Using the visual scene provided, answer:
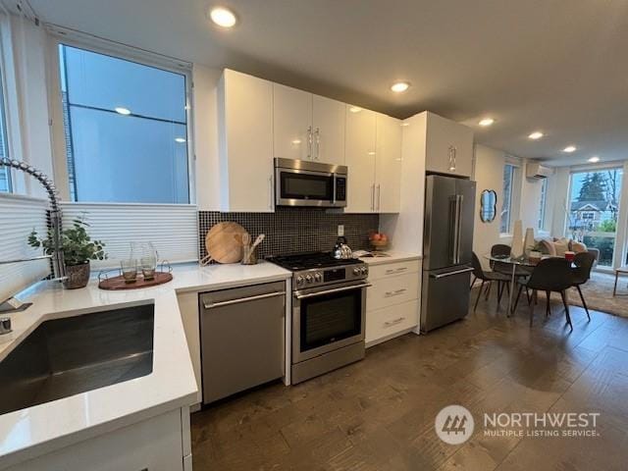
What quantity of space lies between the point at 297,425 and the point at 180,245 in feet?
5.28

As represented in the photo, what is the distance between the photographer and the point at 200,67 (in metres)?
2.17

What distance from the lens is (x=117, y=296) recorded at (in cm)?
142

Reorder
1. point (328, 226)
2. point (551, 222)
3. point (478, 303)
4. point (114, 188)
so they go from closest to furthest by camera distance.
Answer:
point (114, 188)
point (328, 226)
point (478, 303)
point (551, 222)

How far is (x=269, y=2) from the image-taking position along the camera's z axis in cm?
148

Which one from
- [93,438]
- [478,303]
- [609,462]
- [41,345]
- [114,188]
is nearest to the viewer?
[93,438]

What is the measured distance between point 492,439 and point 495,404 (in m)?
0.35

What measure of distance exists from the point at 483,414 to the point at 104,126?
3.38 meters

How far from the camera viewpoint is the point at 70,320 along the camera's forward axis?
1239mm

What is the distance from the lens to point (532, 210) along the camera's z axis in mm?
5957

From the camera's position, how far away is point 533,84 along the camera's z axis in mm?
2389

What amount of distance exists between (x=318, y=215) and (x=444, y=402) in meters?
1.91

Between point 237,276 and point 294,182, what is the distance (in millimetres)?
905

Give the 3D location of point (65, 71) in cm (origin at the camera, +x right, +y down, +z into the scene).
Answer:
(-171, -113, 184)

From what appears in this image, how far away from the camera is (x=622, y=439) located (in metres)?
1.63

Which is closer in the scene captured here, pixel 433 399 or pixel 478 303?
pixel 433 399

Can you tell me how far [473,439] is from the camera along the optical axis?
1.63 m

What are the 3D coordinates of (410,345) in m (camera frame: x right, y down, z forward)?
(0.98, 1.12, 2.73)

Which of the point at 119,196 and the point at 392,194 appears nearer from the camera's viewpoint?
the point at 119,196

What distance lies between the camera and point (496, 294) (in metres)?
4.46

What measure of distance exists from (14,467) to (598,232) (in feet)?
29.1

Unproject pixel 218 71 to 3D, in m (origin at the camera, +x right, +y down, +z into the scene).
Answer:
(-0.80, -1.37, 2.24)
